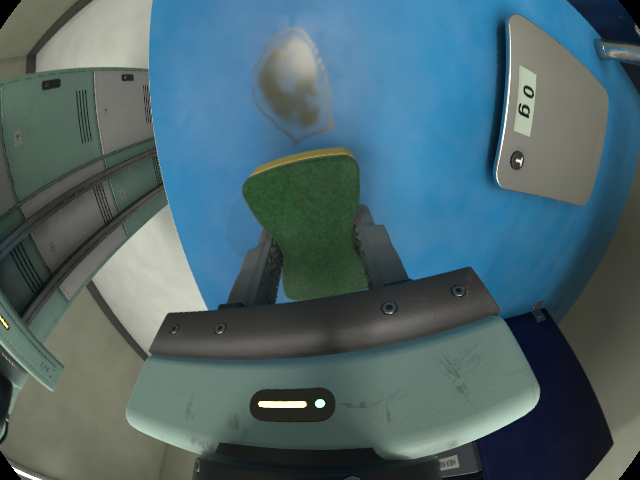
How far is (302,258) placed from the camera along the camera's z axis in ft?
0.47

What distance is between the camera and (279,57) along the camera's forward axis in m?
0.12

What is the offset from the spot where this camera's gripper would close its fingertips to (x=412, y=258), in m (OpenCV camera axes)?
(0.095, 0.028, 0.067)

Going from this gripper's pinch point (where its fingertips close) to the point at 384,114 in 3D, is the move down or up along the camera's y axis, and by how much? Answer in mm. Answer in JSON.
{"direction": "up", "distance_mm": 84}

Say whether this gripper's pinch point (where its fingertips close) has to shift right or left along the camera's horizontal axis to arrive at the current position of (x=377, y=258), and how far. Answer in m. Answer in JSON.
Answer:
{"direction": "right", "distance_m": 0.026}

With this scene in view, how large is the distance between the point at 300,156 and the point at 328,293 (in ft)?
0.31

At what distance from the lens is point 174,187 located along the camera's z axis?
0.18m

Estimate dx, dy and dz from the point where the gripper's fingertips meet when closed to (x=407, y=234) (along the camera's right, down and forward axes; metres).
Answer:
(0.083, 0.004, 0.052)

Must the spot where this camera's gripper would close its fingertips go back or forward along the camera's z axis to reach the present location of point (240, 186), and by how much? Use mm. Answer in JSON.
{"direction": "forward", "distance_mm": 26}

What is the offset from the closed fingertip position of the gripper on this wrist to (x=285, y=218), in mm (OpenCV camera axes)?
(-17, -3, -25)

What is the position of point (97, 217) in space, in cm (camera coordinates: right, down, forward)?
(-60.8, -6.1, 42.0)

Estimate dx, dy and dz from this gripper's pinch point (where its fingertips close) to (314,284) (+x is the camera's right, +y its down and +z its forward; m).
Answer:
(-0.002, 0.039, 0.003)

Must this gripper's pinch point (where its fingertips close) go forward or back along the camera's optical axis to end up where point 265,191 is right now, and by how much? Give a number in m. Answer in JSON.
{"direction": "back", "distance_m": 0.034}

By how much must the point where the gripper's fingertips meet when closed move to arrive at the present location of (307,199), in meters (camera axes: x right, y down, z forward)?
(-0.005, -0.013, -0.031)

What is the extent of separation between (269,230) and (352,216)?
0.05 m

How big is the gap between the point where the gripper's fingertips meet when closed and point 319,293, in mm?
48

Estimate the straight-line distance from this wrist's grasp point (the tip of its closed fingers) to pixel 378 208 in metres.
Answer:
0.07

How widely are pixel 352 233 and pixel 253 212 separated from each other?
0.06 m

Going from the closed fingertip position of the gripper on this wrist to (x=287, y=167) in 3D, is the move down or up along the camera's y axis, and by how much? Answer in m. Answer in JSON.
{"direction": "up", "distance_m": 0.028}

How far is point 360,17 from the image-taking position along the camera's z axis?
0.352 feet
